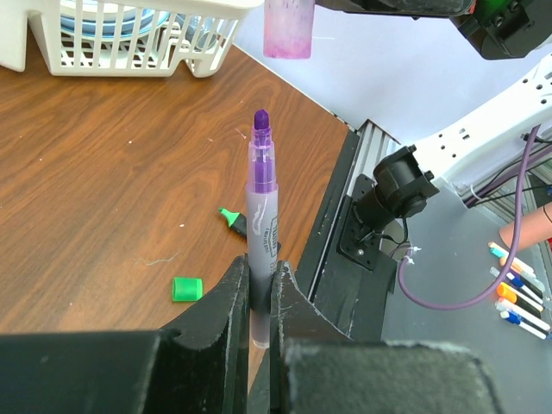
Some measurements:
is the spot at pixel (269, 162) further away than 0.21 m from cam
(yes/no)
no
